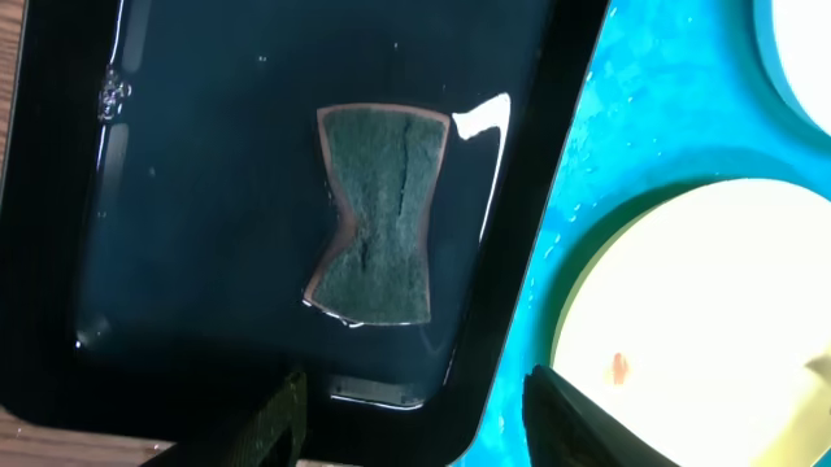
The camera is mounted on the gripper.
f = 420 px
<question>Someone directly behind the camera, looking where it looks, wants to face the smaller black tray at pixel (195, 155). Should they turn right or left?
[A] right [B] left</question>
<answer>[B]</answer>
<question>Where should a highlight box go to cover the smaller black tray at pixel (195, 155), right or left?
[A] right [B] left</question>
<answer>[B]</answer>
